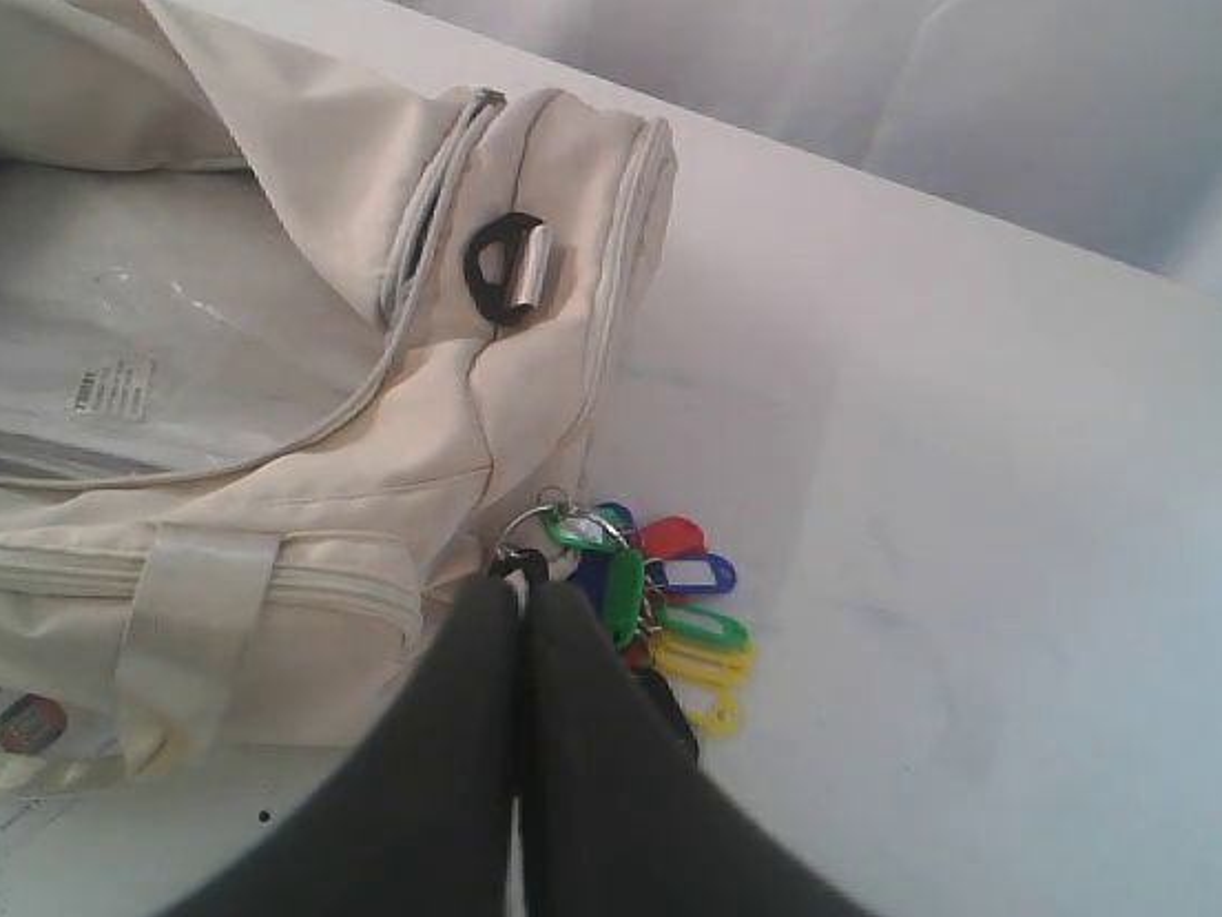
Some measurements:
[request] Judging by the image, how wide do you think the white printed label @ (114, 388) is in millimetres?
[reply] About 28 mm
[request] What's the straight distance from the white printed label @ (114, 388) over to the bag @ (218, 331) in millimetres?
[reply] About 56 mm
